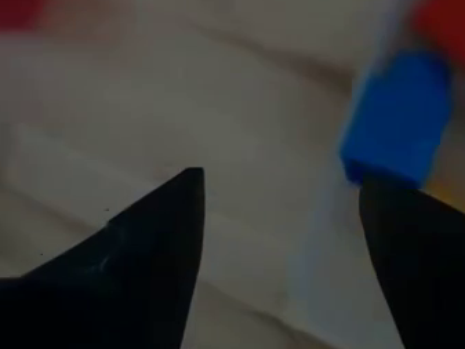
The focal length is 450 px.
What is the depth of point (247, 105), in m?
0.235
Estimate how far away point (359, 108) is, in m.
0.177
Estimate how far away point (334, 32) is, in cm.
21.9
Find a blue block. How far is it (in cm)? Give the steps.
Position in the image: (396, 120)
Edges: (355, 104), (442, 134)
Size in pixels = sqrt((442 - 355)^2 + (134 - 104)^2) = 92 px
Actual size ≈ 3.5 cm
Depth = focal length * actual size / size in pixels = 450 * 3.5 / 92 = 17.1 cm
